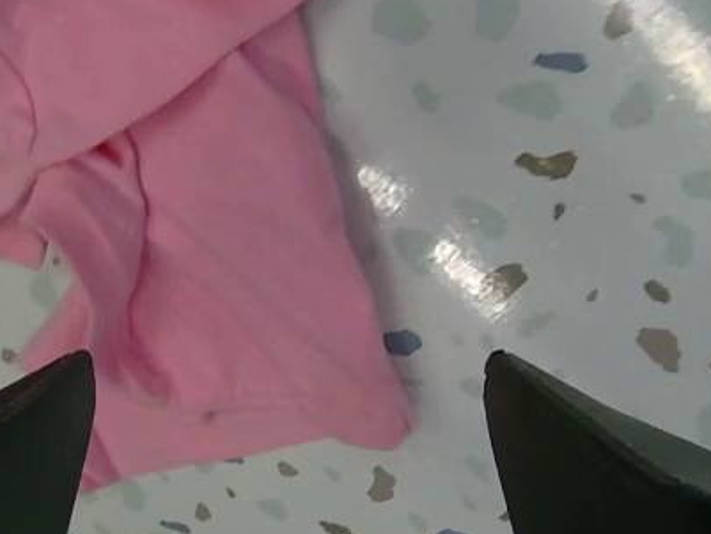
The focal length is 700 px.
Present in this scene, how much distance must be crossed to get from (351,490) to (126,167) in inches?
6.79

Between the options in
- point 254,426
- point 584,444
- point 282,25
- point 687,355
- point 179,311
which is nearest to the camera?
point 584,444

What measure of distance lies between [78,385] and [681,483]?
0.104 metres

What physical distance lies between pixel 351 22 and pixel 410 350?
4.97 inches

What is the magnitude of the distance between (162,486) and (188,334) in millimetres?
96

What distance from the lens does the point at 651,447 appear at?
9.5 cm

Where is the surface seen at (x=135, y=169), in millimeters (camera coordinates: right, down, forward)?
(-80, -36, 250)

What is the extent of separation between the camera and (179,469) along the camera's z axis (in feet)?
1.081

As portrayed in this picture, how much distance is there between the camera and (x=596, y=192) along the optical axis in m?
0.247

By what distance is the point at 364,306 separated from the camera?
0.259m

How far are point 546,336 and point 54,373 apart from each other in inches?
7.64

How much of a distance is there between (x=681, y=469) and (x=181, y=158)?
20.3 centimetres

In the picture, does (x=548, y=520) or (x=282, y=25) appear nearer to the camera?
(x=548, y=520)

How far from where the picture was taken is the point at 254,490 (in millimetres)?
325

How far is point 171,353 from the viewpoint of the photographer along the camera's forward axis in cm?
29.1

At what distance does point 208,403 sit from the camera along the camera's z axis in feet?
0.972

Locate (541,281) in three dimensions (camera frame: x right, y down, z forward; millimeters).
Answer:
(68, 5, 262)

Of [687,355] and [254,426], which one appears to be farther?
[254,426]

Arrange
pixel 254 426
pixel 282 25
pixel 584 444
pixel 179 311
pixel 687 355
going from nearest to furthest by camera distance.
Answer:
pixel 584 444, pixel 282 25, pixel 687 355, pixel 179 311, pixel 254 426

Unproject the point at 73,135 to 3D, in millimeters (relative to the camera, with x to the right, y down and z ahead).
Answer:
(-99, -46, 237)

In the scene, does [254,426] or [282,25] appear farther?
[254,426]

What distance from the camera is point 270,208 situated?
0.829 feet

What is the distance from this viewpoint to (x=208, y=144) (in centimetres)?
24.8
